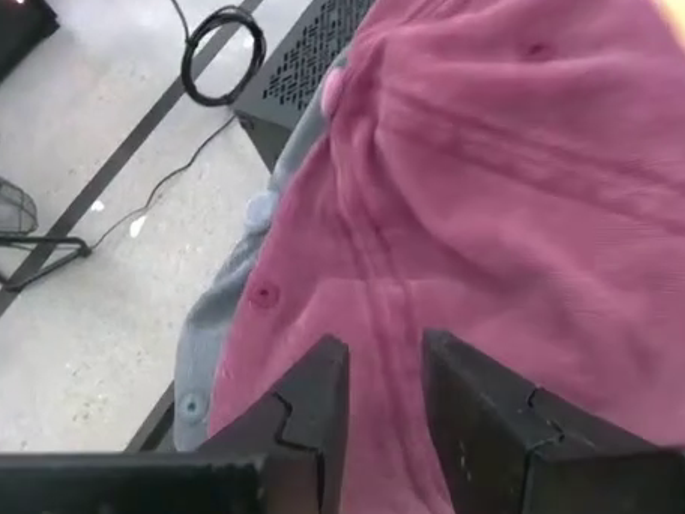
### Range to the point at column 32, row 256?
Around 1.40 meters

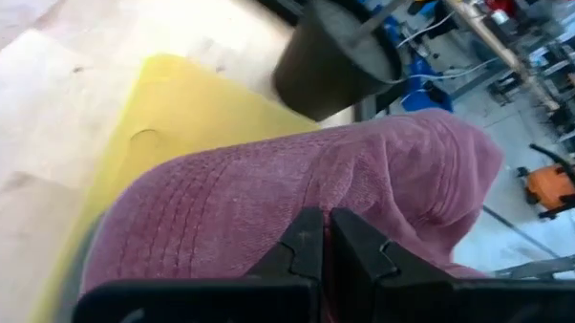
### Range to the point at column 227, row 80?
Around 0.30 meters

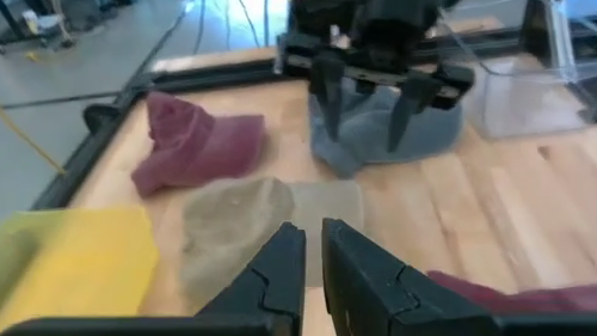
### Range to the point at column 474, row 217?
Around 0.43 meters

